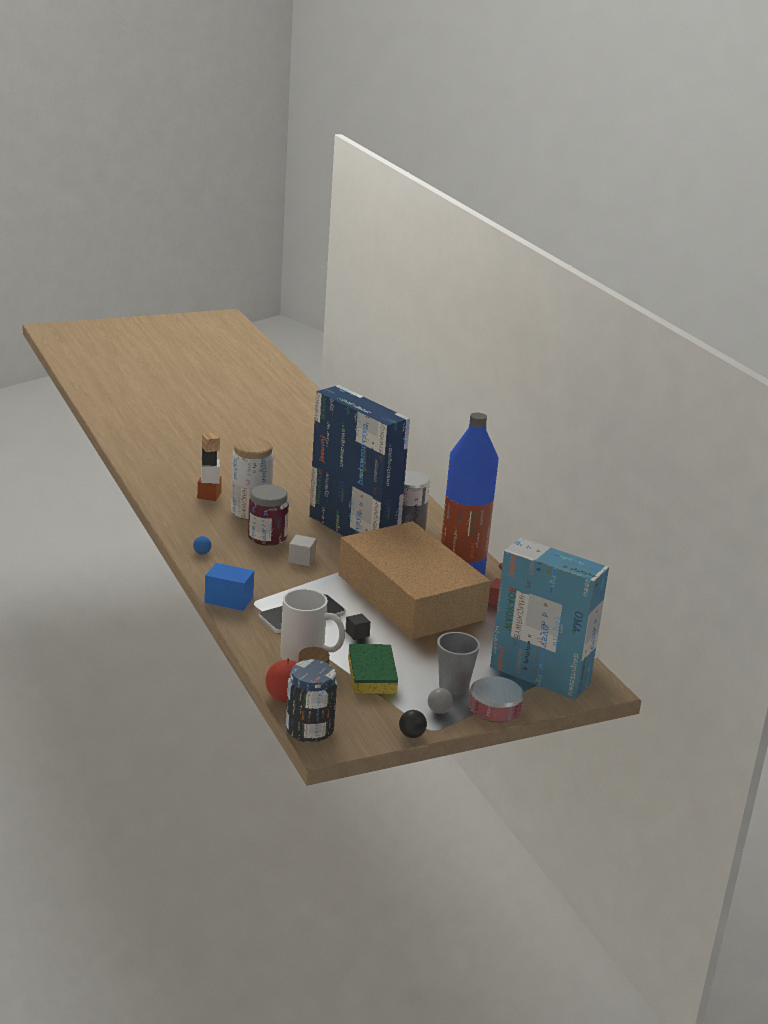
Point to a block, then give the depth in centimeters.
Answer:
(302, 550), 263.5 centimeters

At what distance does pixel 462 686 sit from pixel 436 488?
4.208ft

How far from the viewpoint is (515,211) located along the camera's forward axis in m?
5.515

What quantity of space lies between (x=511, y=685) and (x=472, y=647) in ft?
0.291

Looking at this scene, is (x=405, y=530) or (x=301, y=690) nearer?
(x=301, y=690)

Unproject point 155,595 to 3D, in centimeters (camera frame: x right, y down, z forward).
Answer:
(-67.6, 24.7, 425.4)

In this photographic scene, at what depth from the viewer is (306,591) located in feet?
7.734

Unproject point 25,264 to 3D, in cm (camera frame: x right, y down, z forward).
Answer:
(-136.1, -94.0, 546.0)

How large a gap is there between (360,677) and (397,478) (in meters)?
0.507

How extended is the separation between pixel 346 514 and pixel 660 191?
2.784m

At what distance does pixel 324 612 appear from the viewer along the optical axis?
7.610 feet

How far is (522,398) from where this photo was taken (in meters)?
3.088

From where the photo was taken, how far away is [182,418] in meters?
3.218

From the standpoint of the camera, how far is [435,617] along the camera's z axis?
2.449 metres

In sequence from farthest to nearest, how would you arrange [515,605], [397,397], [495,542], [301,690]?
[397,397]
[495,542]
[515,605]
[301,690]

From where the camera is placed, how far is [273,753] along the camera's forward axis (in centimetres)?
360.1

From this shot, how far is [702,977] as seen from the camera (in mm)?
2739

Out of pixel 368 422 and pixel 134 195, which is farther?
pixel 134 195
